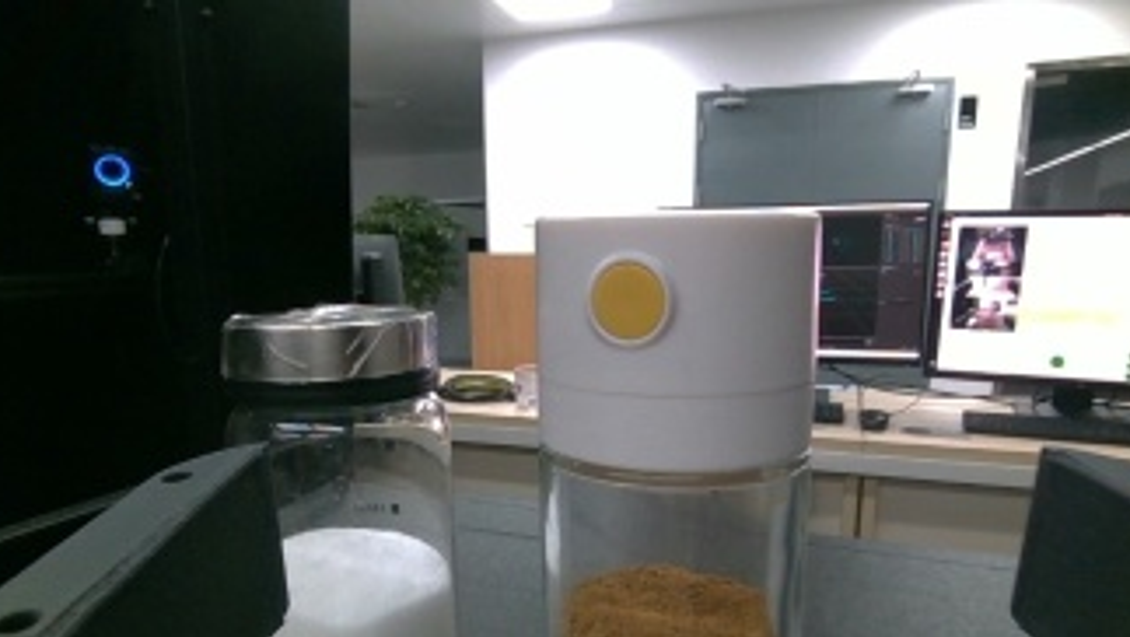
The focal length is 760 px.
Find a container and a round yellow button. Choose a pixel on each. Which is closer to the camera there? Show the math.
Container: pixel (327, 365), depth ≈ 19.6 cm
Round yellow button: pixel (631, 295), depth ≈ 14.8 cm
Comparison: 14.8 < 19.6
Answer: round yellow button
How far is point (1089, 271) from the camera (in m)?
1.52
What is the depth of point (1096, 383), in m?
1.56
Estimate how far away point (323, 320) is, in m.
0.20
